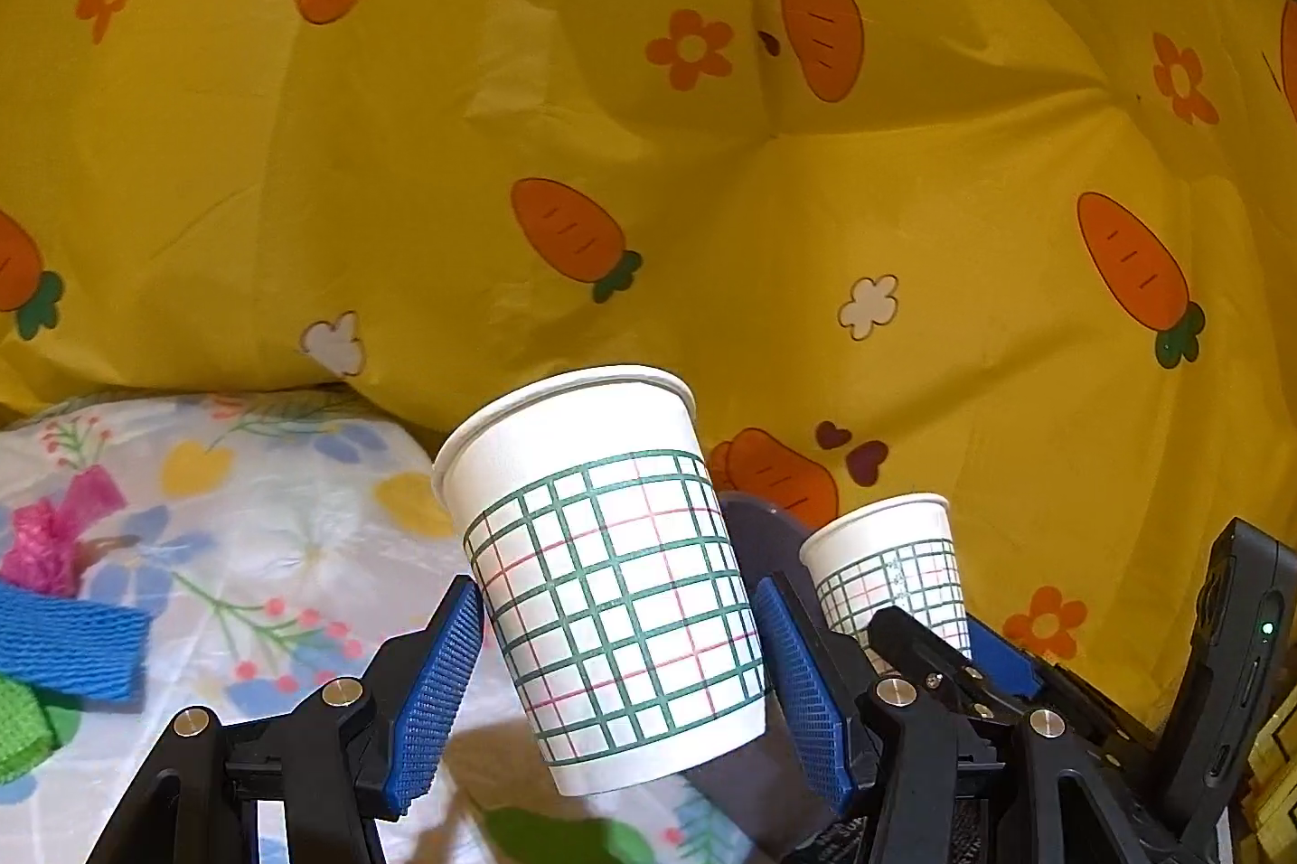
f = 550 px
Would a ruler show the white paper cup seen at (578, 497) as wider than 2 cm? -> Yes
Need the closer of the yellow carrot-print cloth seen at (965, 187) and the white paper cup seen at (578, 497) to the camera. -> That would be the white paper cup.
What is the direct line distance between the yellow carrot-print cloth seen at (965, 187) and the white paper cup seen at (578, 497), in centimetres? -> The distance is about 49.8 cm.
